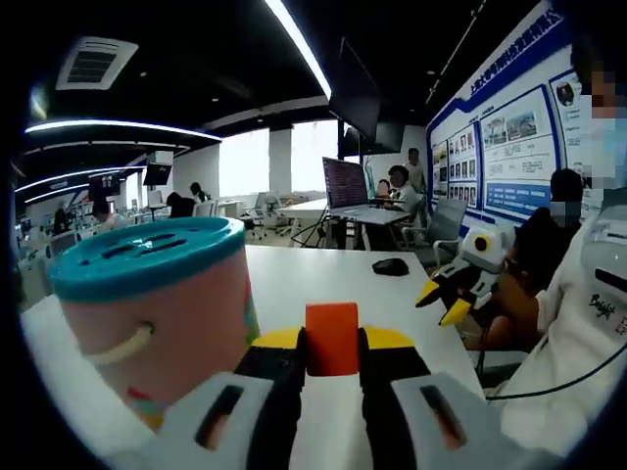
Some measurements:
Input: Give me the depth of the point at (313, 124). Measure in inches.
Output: 174 in
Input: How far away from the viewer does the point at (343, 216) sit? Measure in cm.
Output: 80 cm
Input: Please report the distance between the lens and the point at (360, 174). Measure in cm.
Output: 105 cm
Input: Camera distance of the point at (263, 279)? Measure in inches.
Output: 20 in
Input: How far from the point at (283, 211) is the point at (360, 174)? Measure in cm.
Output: 129 cm
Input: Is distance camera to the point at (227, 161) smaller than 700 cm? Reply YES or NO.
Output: YES
